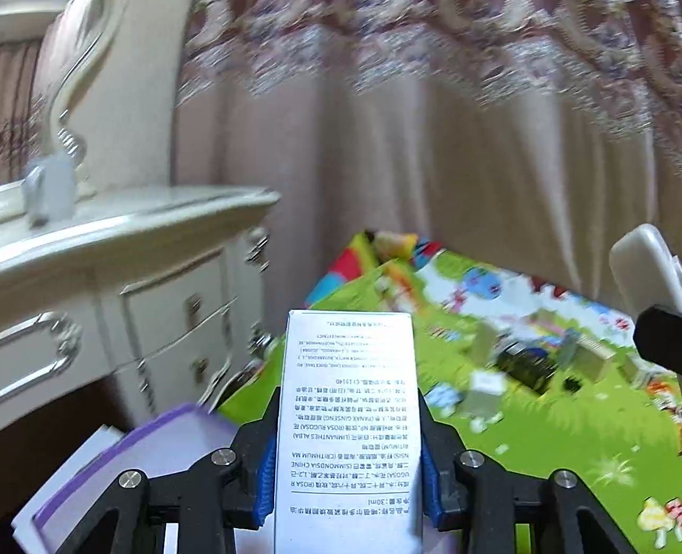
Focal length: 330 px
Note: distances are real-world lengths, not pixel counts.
Query: What's the straight distance from pixel (354, 121) over to pixel (528, 130)?
Result: 37.1 cm
Query: What's the straight distance from pixel (216, 487) over to pixel (122, 162)?
Result: 90.0 cm
Query: What's the straight distance from pixel (192, 100) over to pixel (246, 115)?
Result: 23.2 cm
Query: How do pixel (528, 130) and pixel (216, 487) compare, which is closer to the camera?
Result: Pixel (216, 487)
Query: Pixel (122, 162) — depth?
Result: 68.0 cm
